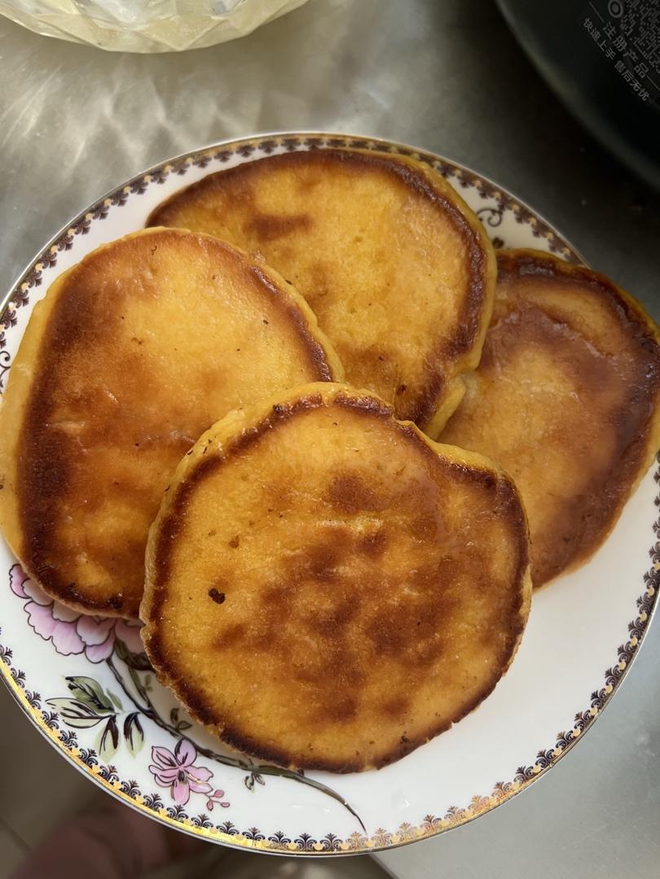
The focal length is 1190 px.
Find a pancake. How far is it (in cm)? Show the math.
Pixel: (333, 581)
Opposite edges: (143, 600), (526, 562)
Size in pixels = sqrt((526 - 143)^2 + (600 - 562)^2) = 385 px
Physical size: about 11.0 cm
Depth = focal length * physical size / size in pixels = 1190 * 11.0 / 385 = 34.0 cm
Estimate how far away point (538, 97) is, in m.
0.41
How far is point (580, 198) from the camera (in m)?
0.41
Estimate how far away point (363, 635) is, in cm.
34.7
